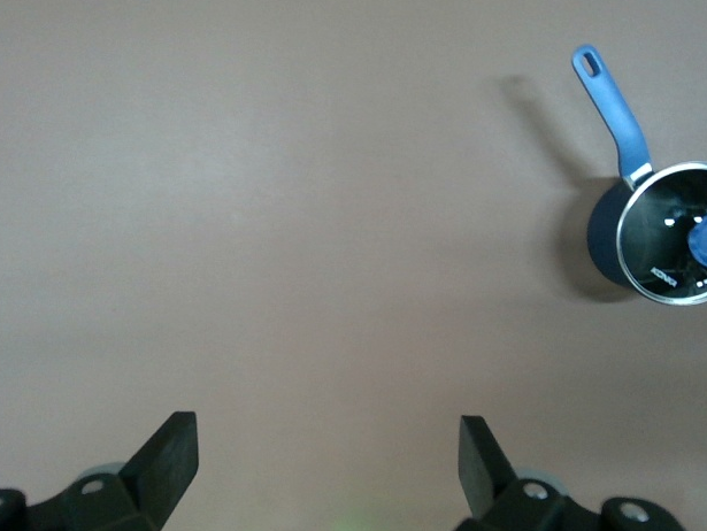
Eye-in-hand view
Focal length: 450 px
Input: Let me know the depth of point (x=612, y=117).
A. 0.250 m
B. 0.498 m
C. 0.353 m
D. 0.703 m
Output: B.
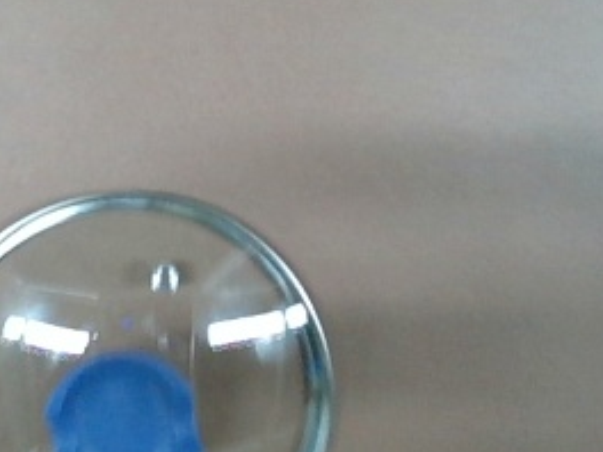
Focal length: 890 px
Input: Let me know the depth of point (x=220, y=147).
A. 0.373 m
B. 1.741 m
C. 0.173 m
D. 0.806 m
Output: A.
